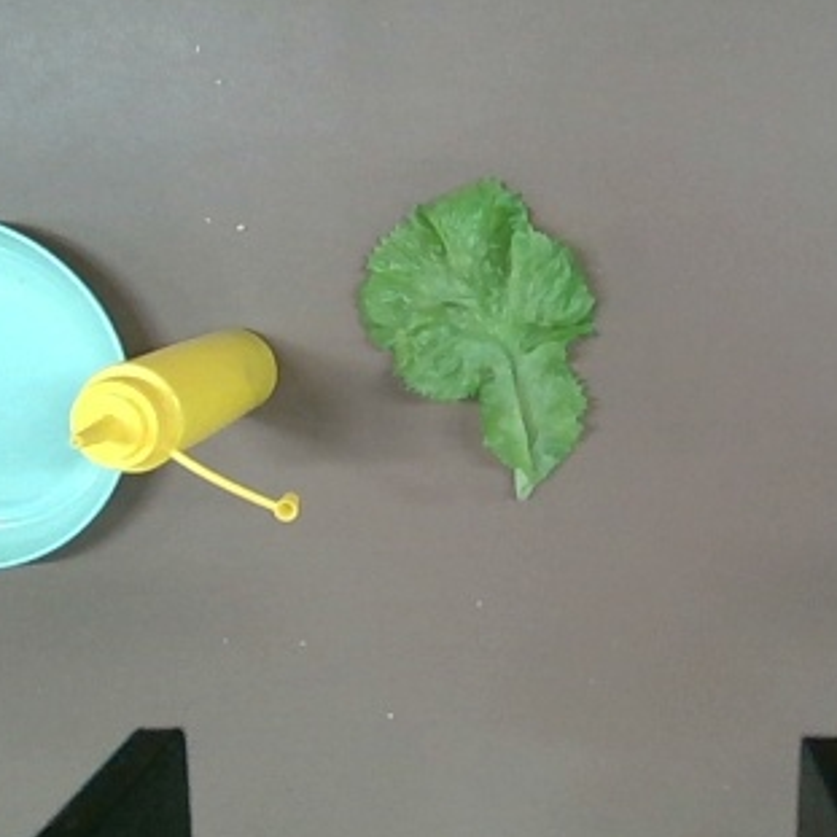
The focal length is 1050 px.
Input: Can you tell how far the green lettuce leaf @ <477, 302> is from the camera in cm? Number only.
Output: 55.8
Input: Tell me how wide the green lettuce leaf @ <477, 302> is. In cm, please. Number only.
Output: 14.2
